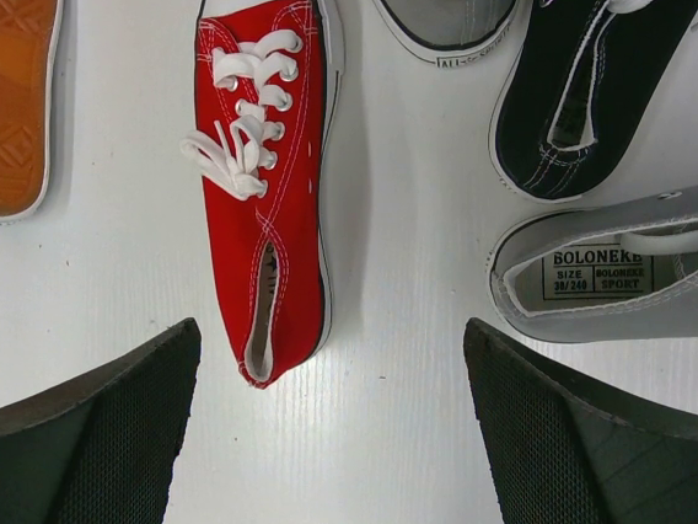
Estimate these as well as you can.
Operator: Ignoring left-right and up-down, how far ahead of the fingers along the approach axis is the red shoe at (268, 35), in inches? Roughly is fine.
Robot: 7 inches.
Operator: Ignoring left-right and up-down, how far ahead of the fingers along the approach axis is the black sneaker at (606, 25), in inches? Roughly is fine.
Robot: 5 inches.
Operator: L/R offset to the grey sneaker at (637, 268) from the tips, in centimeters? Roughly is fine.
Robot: About 15 centimeters to the right.
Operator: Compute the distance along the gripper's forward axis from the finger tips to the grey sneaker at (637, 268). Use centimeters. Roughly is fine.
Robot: 7 centimeters more.
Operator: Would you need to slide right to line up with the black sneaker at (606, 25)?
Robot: yes
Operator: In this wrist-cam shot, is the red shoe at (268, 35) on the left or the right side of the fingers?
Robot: Left, as far as I can tell.
